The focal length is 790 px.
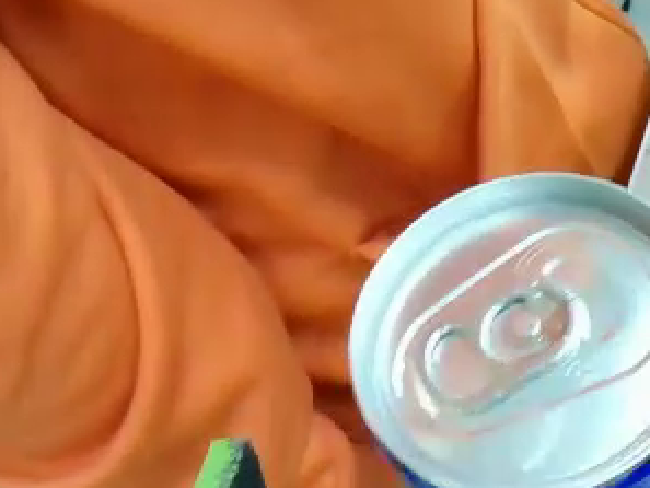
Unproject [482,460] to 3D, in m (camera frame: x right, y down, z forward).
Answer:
(0.024, 0.034, 0.117)

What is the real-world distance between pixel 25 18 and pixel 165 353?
104 mm

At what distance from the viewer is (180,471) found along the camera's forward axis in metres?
0.257

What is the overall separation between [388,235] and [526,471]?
6.18 inches

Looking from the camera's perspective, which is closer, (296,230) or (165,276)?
(165,276)

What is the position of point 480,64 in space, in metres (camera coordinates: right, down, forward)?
(0.047, -0.055, 0.236)

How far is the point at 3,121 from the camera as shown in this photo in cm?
19.1

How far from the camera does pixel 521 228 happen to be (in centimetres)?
13.5

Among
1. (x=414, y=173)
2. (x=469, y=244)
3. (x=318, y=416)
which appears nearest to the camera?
(x=469, y=244)

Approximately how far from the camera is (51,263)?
20.1cm

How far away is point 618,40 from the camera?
1.032 feet

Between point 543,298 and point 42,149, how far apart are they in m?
0.138

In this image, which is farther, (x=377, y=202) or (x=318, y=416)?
(x=318, y=416)

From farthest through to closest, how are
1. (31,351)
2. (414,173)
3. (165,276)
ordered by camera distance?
(414,173) → (165,276) → (31,351)

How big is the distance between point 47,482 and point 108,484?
0.072 ft

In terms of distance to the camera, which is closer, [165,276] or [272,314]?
[165,276]

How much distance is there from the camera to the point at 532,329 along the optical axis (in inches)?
4.93

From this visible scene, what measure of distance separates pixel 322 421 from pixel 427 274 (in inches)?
6.86

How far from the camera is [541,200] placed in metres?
0.136

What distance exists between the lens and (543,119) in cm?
26.0

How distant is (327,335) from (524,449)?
171mm

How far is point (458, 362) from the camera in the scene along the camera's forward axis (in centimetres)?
12.7

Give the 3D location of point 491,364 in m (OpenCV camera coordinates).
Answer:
(0.027, 0.020, 0.125)
